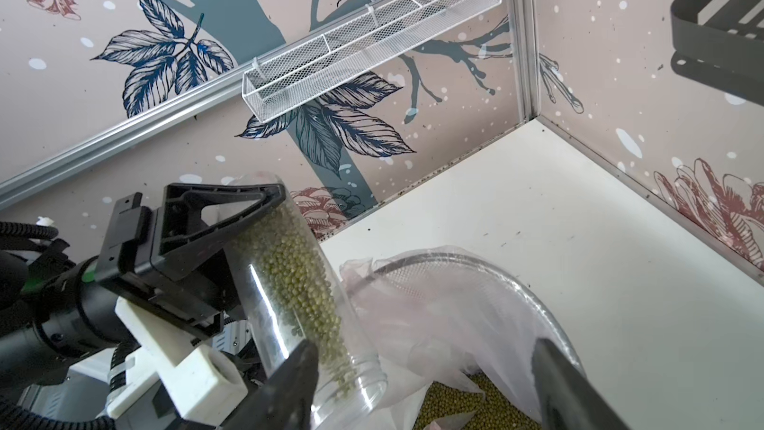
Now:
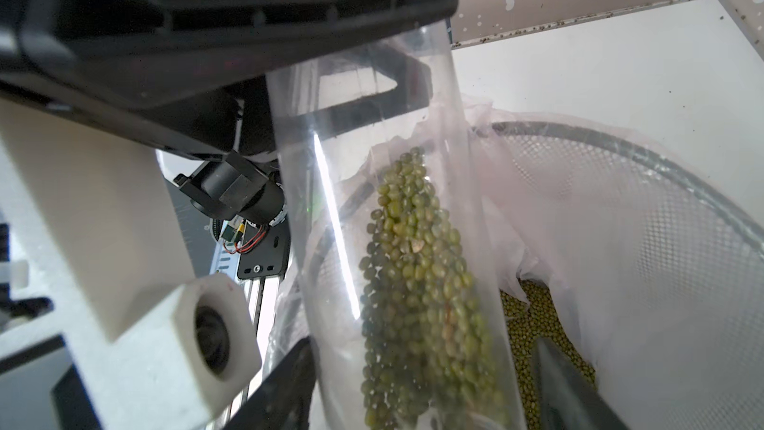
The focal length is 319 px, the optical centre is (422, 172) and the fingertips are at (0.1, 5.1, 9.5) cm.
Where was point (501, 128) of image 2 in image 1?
[382, 270]
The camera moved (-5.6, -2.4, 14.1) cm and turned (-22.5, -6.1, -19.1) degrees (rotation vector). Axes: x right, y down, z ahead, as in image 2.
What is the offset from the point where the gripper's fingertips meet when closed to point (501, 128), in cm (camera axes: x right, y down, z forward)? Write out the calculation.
Match in image 1: (382, 270)
Lens distortion: small
With the camera's turn undone = (382, 270) rotated by (22.5, 6.1, 19.1) degrees = (409, 132)
Shift in x = 409 - 501 = -92 px
Pixels from centre = 409 - 422 = -13 px
Depth = (focal length * move right - pixels from centre * move ahead) / shift = (319 * (-5.6) - (-13) * 14.1) / (-92) = (-1786.4 - (-183.3)) / (-92) = -1603.1 / (-92) = 17.4 cm
Right of the camera ≈ 4.3 cm
Down from the camera ≈ -2.2 cm
Offset = (right, down, depth) - fingertips = (4.3, -2.2, 17.4) - (0.1, 5.1, 9.5) = (4.2, -7.3, 7.9) cm
Between the fingers? no
